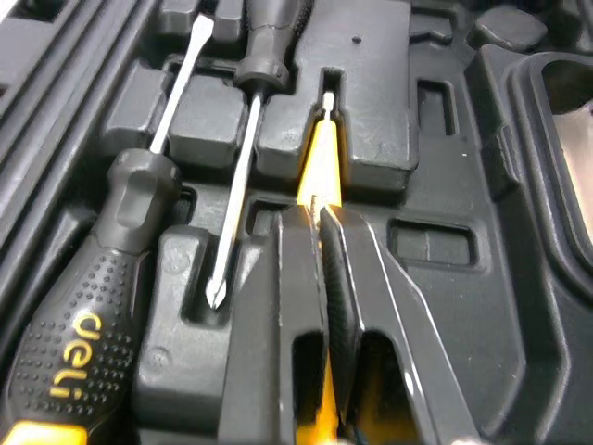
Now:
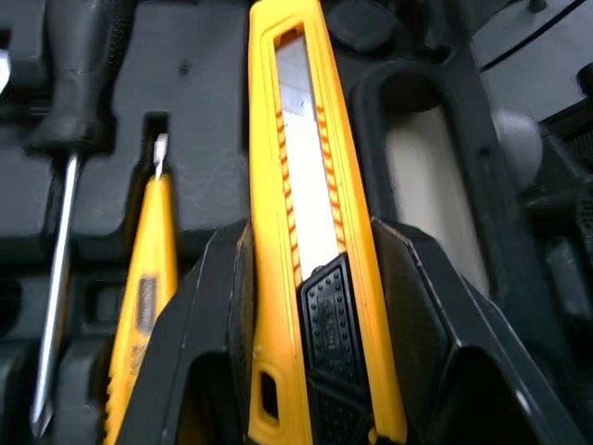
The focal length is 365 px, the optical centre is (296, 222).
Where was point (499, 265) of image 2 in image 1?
out of view
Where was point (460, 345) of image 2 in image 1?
on the gripper
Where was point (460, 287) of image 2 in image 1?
on the gripper
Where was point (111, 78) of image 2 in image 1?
[292, 41]
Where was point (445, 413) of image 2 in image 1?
on the gripper
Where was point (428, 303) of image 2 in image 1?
on the gripper
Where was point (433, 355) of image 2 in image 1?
on the gripper
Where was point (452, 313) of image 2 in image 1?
on the gripper
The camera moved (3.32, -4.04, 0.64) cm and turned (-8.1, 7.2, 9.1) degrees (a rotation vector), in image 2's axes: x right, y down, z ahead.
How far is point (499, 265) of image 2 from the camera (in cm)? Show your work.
Same point in image 1: out of view, so can't triangulate
Estimated depth ≈ 11.5 cm
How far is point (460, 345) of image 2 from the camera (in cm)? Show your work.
Same point in image 1: it moves with the camera, so can't triangulate
Estimated depth ≈ 5.7 cm
